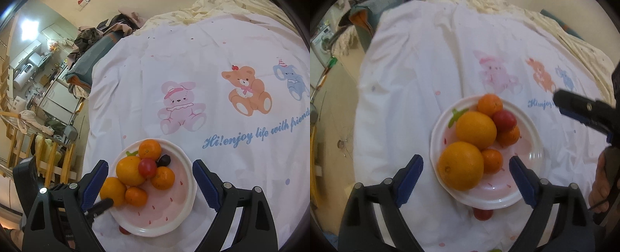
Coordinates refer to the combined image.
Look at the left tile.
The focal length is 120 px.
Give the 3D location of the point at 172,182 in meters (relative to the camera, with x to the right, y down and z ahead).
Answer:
(0.038, 0.093, 0.190)

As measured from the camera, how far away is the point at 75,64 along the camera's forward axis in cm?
39.1

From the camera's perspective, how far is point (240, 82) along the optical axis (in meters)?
0.19

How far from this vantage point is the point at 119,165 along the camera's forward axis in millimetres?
216

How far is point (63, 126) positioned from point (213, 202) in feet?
8.05

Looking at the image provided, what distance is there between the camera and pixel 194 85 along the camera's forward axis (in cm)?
26.2

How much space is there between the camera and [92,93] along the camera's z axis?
423mm

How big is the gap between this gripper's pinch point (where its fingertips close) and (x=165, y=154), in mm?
102

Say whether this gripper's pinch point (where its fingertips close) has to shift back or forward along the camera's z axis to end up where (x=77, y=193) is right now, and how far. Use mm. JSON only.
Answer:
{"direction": "back", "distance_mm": 66}

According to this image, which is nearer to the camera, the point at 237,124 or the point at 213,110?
the point at 237,124

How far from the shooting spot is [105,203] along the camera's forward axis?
5.50 inches

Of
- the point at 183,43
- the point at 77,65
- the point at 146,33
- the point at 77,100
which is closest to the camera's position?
the point at 183,43

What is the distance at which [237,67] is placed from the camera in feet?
0.68

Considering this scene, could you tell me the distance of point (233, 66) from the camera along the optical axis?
212 mm

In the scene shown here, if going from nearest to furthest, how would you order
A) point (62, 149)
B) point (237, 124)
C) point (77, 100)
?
point (237, 124), point (62, 149), point (77, 100)

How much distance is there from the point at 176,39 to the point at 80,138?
1.70 metres

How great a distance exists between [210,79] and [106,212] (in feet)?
1.32

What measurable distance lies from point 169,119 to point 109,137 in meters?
0.17

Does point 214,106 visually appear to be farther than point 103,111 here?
No

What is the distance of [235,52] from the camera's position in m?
0.22

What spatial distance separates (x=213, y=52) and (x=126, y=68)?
1.200 feet

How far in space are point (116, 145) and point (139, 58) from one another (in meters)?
0.39

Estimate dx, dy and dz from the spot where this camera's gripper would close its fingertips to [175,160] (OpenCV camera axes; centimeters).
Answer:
(4.5, 2.0, 8.1)

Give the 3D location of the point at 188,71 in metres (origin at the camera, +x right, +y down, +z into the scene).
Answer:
(0.104, -0.158, 0.289)

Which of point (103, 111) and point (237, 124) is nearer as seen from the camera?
point (237, 124)

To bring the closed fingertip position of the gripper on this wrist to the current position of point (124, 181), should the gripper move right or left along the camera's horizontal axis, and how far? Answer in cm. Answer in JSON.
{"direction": "left", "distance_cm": 5.2}

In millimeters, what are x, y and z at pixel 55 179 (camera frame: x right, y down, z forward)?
(-1496, 799, 1317)
